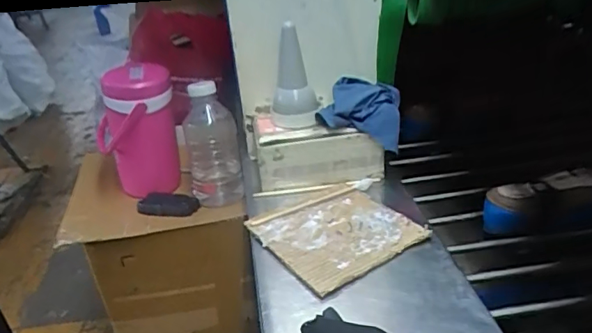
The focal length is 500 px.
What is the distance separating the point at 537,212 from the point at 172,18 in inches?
31.84

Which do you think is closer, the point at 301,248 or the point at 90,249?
the point at 301,248

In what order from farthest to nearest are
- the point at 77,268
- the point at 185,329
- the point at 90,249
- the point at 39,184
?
the point at 39,184 → the point at 77,268 → the point at 185,329 → the point at 90,249

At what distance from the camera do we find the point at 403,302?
0.545 m

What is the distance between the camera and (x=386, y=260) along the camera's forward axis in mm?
613

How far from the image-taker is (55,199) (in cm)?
240.2

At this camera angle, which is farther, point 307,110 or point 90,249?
point 90,249

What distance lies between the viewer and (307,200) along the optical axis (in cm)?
74.9

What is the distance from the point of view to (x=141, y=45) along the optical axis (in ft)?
3.620

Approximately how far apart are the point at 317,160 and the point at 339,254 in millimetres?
182

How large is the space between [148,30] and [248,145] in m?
0.444

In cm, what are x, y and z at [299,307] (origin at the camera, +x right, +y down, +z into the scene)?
(0.4, 15.6, 55.7)

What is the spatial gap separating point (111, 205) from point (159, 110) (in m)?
0.208

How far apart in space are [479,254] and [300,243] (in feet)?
0.876

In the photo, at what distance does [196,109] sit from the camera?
894 millimetres

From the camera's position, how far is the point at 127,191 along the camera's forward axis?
0.959m

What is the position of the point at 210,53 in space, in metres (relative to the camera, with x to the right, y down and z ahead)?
(-0.177, -0.233, 1.047)

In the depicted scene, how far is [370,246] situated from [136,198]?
0.503 metres

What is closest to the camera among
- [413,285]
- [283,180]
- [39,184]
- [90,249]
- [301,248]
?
[413,285]

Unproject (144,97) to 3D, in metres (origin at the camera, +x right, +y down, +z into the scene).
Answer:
(-0.258, -0.117, 0.859)

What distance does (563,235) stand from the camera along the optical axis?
0.713m

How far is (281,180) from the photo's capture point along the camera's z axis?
76.8 centimetres

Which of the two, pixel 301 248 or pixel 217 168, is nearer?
pixel 301 248
